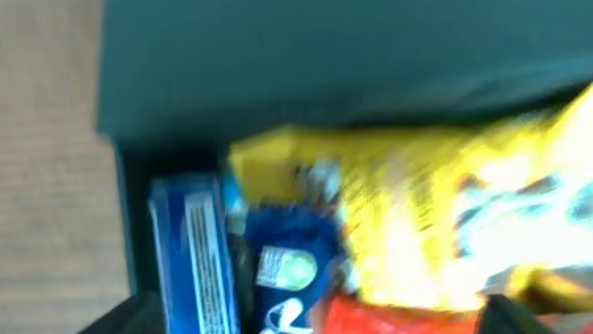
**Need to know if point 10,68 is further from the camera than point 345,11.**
yes

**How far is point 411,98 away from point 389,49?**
1.8 centimetres

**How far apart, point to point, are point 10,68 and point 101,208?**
7.7 centimetres

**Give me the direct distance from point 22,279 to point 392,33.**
18.8 centimetres

